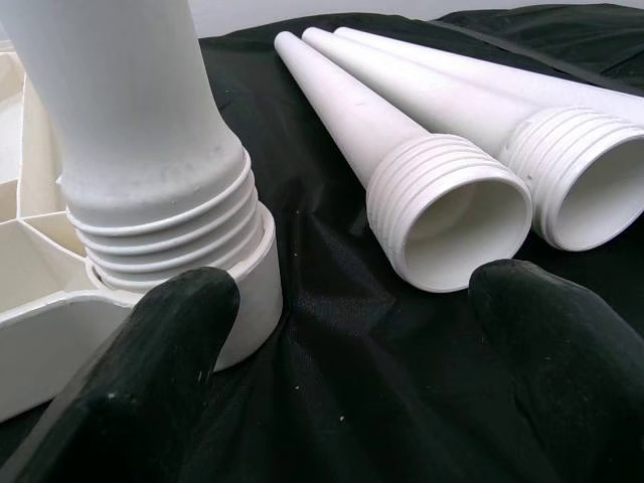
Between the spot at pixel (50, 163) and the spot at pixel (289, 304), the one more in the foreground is the spot at pixel (289, 304).
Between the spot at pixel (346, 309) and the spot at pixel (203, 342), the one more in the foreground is the spot at pixel (203, 342).
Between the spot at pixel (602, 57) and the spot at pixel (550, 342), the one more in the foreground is the spot at pixel (550, 342).
